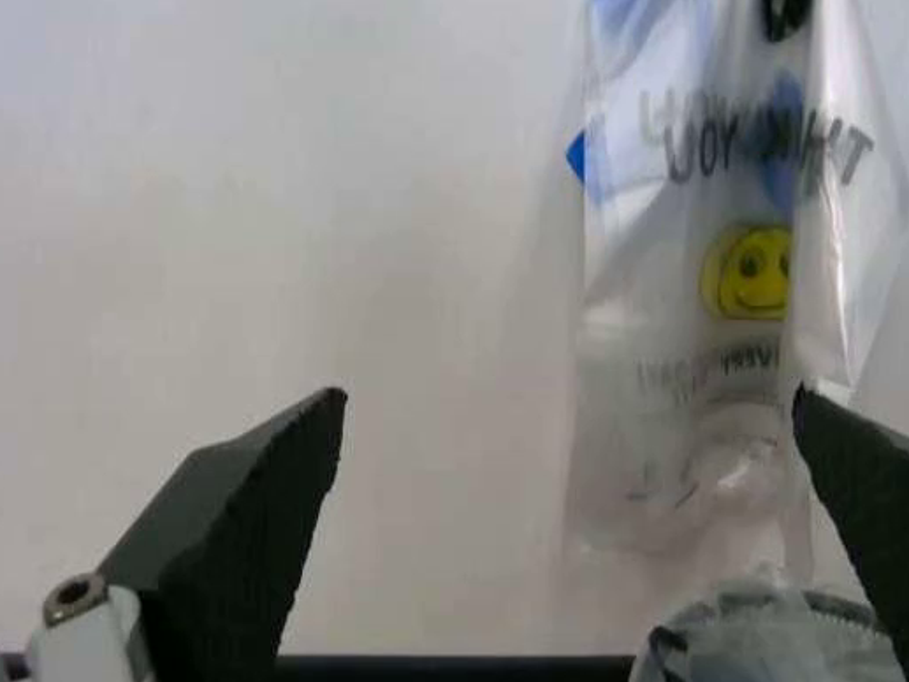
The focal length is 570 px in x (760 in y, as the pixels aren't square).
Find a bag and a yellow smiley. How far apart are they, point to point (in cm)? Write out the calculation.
Bag: pixel (744, 185), depth ≈ 46.0 cm
Yellow smiley: pixel (744, 280), depth ≈ 47.9 cm
Offset in the image plane ≈ 5.5 cm
Depth offset = 47.9 - 46.0 = 1.9 cm
Straight-line distance = √(offset in the image plane² + depth offset²) = √(5.5² + 1.9²) = 5.8 cm
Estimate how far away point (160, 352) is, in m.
0.465
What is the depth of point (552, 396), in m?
0.505
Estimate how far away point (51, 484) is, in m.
0.491
